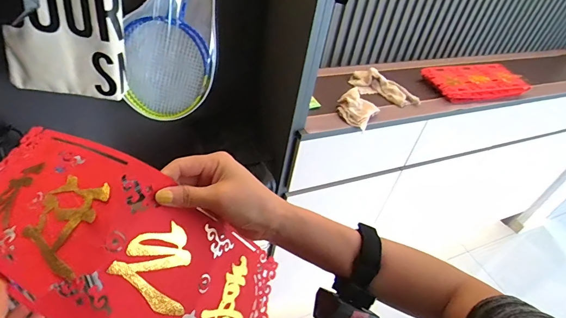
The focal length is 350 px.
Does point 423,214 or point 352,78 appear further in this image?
point 423,214

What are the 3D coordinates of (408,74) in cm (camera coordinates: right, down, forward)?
(39.1, -26.2, 109.2)

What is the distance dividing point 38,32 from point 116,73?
0.15 m

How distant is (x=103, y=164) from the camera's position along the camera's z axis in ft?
1.04

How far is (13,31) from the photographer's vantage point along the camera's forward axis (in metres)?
0.66

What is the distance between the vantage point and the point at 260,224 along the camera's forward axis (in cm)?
33.0

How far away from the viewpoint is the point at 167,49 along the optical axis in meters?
0.77

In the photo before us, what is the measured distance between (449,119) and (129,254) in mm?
965

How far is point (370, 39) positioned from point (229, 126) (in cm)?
50.3

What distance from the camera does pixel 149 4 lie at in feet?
2.32

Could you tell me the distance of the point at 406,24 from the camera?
1.04m

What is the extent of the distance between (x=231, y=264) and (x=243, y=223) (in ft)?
0.27

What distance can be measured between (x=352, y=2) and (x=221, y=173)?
2.499ft

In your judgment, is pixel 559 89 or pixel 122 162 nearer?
pixel 122 162

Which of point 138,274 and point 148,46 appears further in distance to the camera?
point 148,46

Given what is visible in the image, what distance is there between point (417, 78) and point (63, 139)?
99.3 cm

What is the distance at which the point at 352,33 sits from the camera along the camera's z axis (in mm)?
1009

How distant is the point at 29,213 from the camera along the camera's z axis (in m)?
0.31

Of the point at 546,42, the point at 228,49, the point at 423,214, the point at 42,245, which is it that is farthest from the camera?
the point at 423,214

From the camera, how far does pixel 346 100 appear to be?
2.844 ft

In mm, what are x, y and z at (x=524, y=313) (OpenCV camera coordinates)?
(207, 133, 300)

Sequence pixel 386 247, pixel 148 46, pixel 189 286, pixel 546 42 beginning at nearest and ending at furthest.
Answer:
1. pixel 189 286
2. pixel 386 247
3. pixel 148 46
4. pixel 546 42

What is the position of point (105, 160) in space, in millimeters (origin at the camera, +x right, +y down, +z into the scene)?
(-160, 2, 317)
